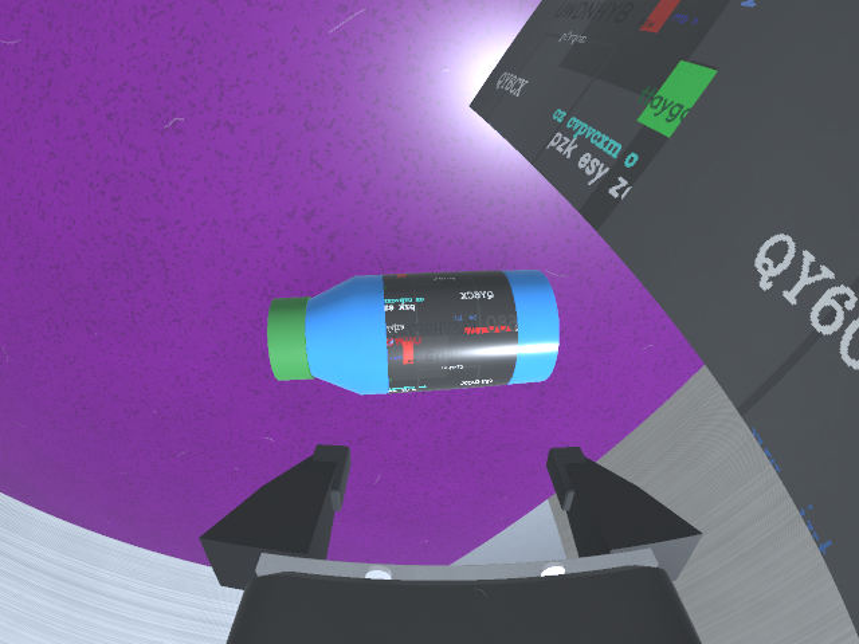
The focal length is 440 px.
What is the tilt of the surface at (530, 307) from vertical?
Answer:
33 deg.
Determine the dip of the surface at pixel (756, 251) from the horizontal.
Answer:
90 deg.
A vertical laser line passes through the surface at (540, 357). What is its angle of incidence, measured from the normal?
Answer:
9 deg.
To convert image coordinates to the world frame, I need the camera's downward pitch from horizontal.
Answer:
50 deg.
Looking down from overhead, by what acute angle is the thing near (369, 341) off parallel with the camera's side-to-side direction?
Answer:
2 deg.
